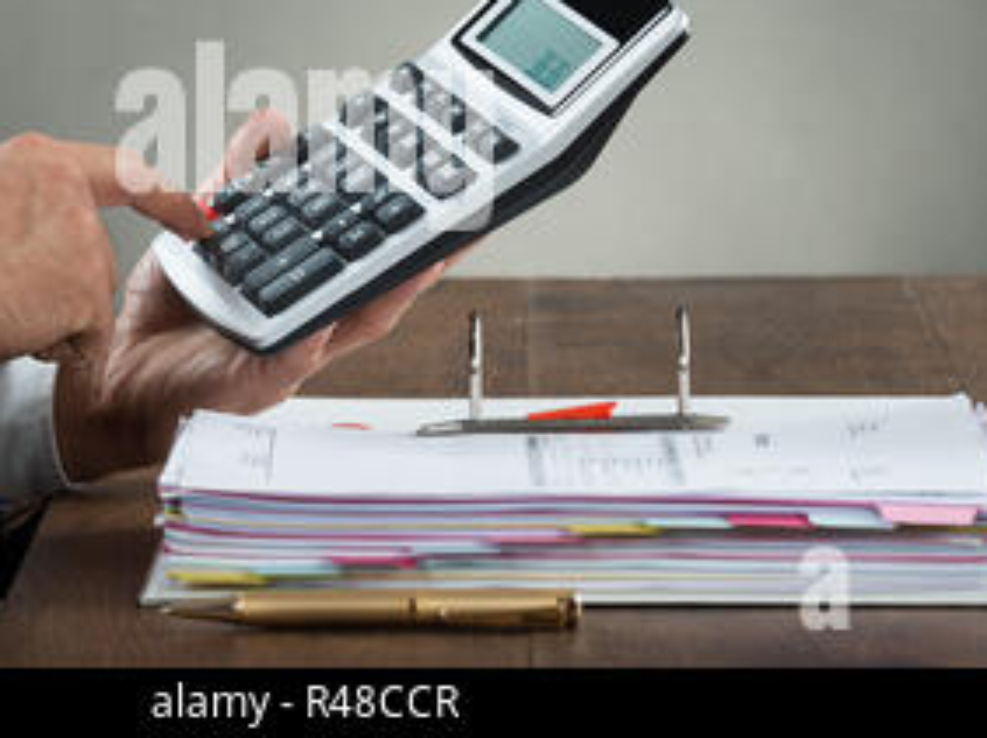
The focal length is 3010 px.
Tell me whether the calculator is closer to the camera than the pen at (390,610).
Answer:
No
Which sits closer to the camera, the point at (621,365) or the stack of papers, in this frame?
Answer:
The stack of papers
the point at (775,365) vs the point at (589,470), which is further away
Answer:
The point at (775,365)
